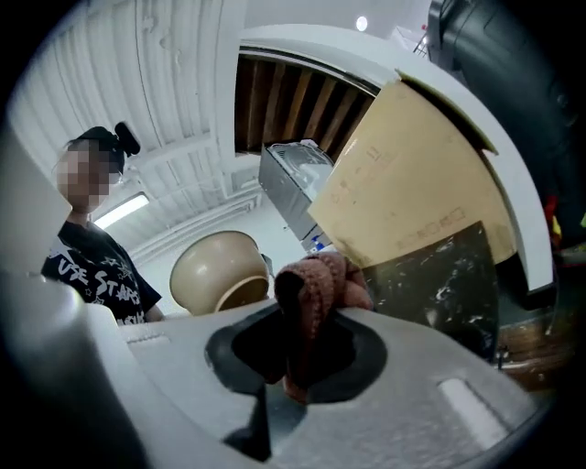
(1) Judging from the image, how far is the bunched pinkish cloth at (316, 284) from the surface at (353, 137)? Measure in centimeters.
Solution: Roughly 37 centimeters.
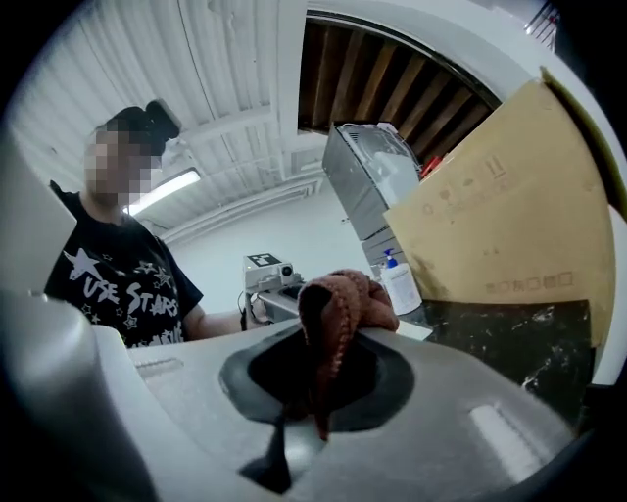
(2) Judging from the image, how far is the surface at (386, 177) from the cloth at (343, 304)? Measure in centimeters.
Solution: Roughly 94 centimeters.
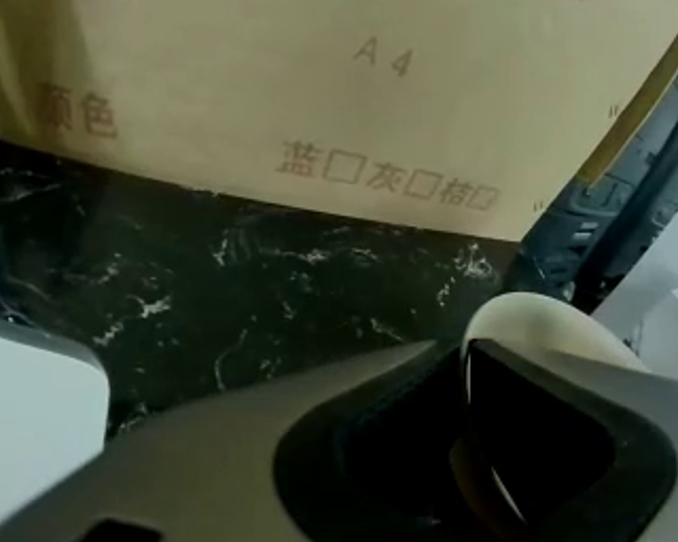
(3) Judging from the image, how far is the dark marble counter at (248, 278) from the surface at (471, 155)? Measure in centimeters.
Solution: Roughly 19 centimeters.
